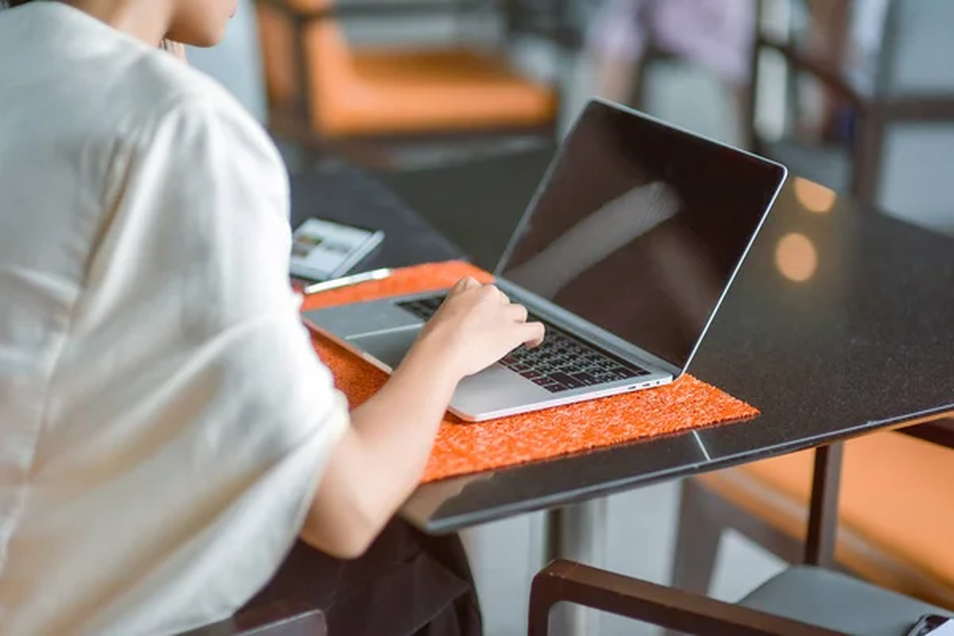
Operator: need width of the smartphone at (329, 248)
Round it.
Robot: 6 centimeters
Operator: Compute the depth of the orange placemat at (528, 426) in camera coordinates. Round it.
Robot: 168 centimeters
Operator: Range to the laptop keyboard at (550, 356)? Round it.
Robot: 180 centimeters
